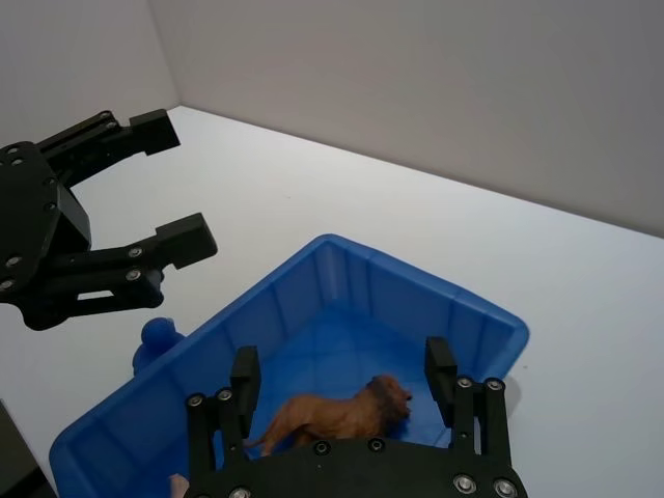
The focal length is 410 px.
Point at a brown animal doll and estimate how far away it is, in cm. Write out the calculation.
Position in the image: (309, 417)
Opposite edges: (263, 434), (411, 397)
Apparent size = √((411 − 263)² + (434 − 397)²) = 153 px
Physical size ≈ 10.3 cm
Distance from the camera = focal length × physical size ÷ apparent size = 410 × 10.3 ÷ 153 = 27.6 cm
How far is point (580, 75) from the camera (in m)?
0.38
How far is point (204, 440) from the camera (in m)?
0.14
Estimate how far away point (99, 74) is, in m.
0.71
